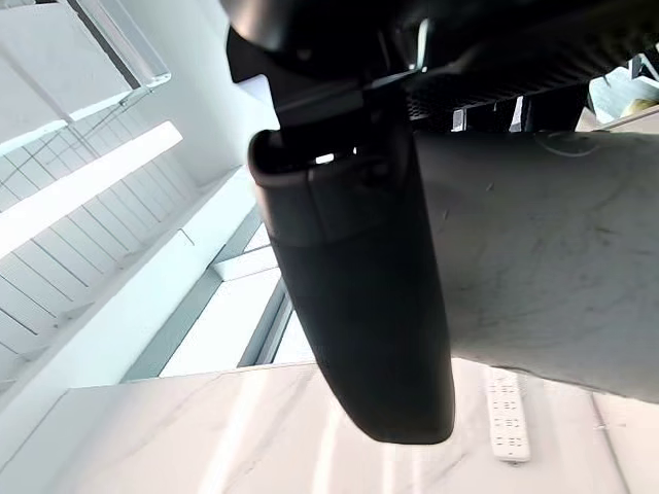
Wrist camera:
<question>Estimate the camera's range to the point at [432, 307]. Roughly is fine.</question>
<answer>roughly 61 mm</answer>
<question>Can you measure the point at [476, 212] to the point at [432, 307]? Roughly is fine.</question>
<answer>roughly 31 mm</answer>
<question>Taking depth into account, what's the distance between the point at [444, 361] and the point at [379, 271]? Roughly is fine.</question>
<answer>roughly 28 mm</answer>
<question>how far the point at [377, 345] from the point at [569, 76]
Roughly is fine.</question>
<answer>roughly 66 mm</answer>
